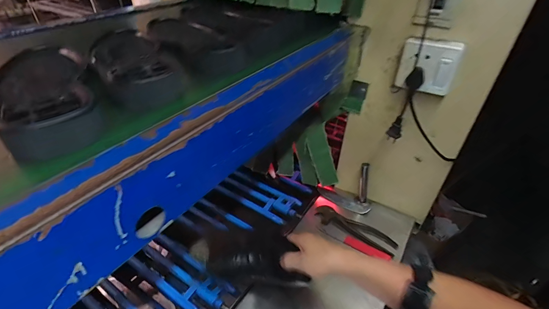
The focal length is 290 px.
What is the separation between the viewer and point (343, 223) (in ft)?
2.257

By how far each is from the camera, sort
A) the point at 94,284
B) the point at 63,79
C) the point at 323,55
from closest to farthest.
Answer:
the point at 94,284
the point at 63,79
the point at 323,55

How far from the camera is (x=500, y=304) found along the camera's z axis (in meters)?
0.359

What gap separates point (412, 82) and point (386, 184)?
0.290 m

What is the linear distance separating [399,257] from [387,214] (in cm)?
13.9

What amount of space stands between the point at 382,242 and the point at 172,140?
22.51 inches

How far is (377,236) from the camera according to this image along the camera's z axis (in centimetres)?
66.9

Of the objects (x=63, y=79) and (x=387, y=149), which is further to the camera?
(x=387, y=149)

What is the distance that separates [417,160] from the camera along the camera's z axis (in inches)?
25.53

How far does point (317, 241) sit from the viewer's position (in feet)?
1.558

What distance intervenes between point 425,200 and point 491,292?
351 mm

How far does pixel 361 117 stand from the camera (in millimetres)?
655

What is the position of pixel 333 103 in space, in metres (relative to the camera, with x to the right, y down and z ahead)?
(0.124, -0.108, 0.614)

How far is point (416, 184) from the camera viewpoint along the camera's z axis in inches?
27.29

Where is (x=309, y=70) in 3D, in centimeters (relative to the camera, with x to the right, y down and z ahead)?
(4.9, -11.6, 40.1)

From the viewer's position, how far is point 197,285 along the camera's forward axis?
605 millimetres

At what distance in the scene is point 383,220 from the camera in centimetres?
71.2

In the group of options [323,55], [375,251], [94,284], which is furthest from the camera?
[375,251]

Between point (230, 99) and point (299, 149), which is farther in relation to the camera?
point (299, 149)

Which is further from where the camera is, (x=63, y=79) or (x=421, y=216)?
(x=421, y=216)

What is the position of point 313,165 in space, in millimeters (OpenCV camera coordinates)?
(96, 27, 720)

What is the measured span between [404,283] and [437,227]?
1.063 m

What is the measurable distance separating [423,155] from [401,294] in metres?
0.322
